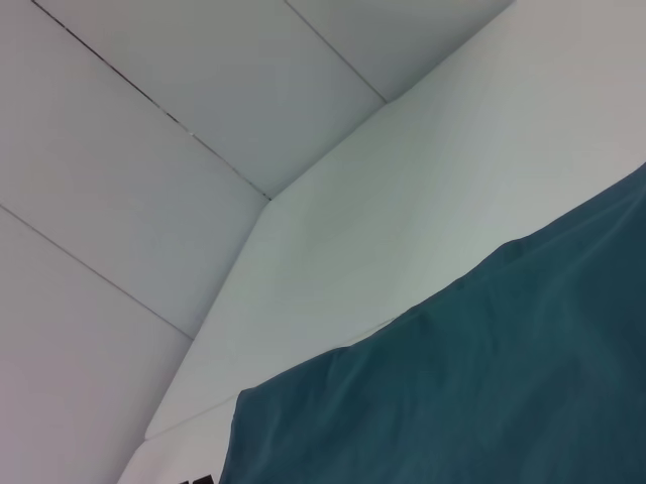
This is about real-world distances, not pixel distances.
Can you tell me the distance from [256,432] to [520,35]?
592mm

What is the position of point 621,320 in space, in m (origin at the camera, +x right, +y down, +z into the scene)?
(0.171, 0.045, 0.362)

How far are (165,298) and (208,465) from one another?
496 mm

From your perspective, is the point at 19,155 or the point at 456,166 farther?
the point at 19,155

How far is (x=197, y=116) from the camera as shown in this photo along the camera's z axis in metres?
1.265

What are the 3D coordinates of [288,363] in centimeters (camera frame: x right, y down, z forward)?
(-4.7, 13.8, 70.9)

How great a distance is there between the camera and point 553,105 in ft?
1.985

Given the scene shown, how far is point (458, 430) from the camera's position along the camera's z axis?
1.353 feet

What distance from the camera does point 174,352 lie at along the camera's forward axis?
111.5cm

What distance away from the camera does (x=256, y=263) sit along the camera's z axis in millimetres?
1122

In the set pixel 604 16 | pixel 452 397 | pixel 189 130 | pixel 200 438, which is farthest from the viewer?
pixel 189 130

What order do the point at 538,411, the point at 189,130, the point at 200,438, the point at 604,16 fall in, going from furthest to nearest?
the point at 189,130, the point at 200,438, the point at 604,16, the point at 538,411

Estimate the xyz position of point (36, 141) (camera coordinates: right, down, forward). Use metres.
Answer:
(-0.520, -0.183, 1.099)

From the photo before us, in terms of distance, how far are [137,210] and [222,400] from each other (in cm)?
51.4

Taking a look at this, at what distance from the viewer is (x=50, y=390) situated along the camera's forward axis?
96.4 cm

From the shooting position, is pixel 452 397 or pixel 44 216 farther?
pixel 44 216

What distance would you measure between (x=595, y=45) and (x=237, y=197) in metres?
0.855

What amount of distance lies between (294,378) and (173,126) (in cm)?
79.2

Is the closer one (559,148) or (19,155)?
(559,148)

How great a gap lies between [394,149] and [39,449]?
694 mm

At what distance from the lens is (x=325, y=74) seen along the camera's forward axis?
1098mm

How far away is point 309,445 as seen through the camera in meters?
0.552

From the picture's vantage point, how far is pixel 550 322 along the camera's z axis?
409 millimetres
